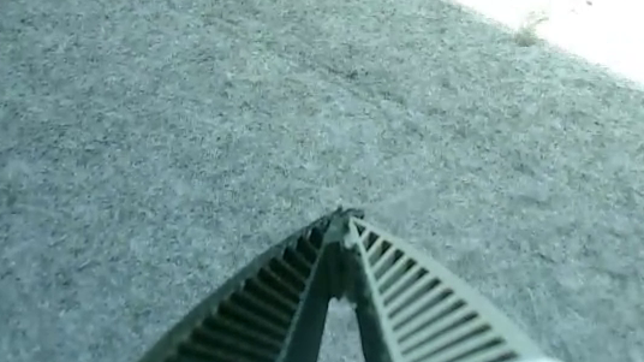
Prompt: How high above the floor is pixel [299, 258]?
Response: 0.106 metres

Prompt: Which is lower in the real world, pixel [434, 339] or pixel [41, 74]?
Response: pixel [41, 74]

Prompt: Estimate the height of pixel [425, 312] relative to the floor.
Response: 0.116 metres

